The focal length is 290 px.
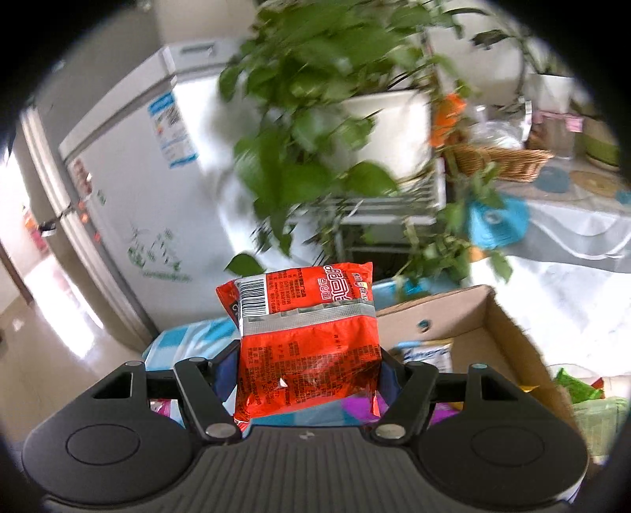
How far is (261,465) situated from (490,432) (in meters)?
0.048

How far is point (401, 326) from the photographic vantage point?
0.324 metres

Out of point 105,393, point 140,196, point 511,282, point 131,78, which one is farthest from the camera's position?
point 140,196

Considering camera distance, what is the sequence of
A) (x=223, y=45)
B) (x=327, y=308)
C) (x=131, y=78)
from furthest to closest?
(x=223, y=45) > (x=131, y=78) > (x=327, y=308)

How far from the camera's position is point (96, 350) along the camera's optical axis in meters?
0.989

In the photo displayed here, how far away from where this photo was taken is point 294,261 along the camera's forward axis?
0.609m

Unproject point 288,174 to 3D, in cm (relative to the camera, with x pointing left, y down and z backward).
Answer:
(2.1, -10.4, -30.5)

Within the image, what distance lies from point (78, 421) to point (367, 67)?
15.19 inches

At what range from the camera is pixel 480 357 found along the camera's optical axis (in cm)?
30.1

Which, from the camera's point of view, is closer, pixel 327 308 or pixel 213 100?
pixel 327 308

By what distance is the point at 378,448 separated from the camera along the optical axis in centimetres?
5.0

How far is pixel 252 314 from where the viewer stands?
129 mm

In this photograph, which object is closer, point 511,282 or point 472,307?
point 472,307

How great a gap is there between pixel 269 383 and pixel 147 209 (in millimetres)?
487

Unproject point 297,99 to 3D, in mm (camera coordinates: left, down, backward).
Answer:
(10, -181, -273)

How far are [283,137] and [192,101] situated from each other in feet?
0.528

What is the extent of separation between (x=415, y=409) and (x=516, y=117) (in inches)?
22.56

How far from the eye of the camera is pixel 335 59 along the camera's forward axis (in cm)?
21.9

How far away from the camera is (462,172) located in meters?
0.407

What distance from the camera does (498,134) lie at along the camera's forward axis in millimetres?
366

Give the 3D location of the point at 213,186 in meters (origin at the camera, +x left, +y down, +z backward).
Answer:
(0.134, -0.122, -0.394)

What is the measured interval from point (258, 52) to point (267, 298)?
0.308 metres

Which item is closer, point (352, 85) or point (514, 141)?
point (352, 85)
